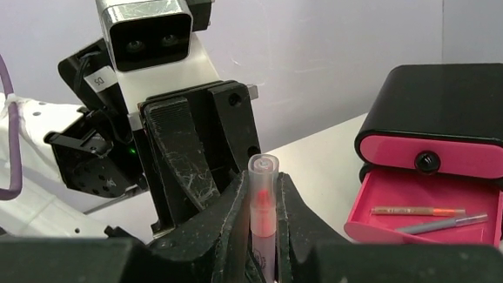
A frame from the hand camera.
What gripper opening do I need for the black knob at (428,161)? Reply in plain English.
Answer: The black knob at (428,161): about 1 inch.
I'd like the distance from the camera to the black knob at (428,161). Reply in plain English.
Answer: The camera is 16 inches from the black knob at (428,161).
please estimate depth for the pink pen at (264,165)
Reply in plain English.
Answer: It's about 5 inches away.
